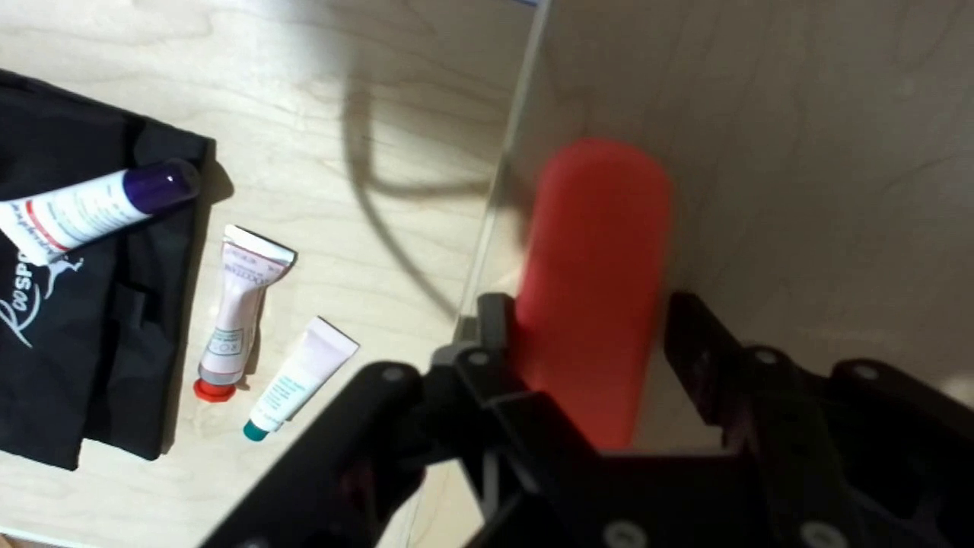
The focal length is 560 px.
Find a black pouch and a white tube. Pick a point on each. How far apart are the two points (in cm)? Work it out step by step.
Black pouch: at (93, 305), depth ≈ 24.1 cm
White tube: at (326, 348), depth ≈ 26.0 cm
Gap in the image plane ≈ 9.7 cm
Depth gap = 26.0 - 24.1 = 1.9 cm
Distance = √(gap in the image plane² + depth gap²) = √(9.7² + 1.9²) = 9.9 cm
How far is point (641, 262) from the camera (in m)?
0.149
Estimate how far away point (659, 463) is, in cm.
9.5
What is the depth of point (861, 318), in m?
0.168
